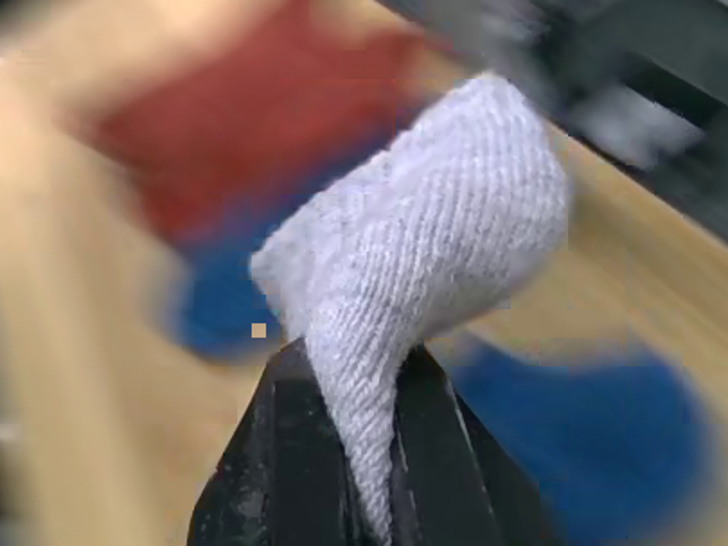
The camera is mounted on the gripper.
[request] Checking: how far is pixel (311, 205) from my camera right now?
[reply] 109mm
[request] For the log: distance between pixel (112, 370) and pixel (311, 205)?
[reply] 246mm
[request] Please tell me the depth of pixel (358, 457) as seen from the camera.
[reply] 66mm
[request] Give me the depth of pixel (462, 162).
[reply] 84mm
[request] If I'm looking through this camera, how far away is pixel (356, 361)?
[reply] 70mm
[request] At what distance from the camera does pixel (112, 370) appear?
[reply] 322mm
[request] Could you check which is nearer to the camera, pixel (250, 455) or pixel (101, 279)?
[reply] Pixel (250, 455)
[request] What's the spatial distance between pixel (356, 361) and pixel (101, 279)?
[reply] 317mm
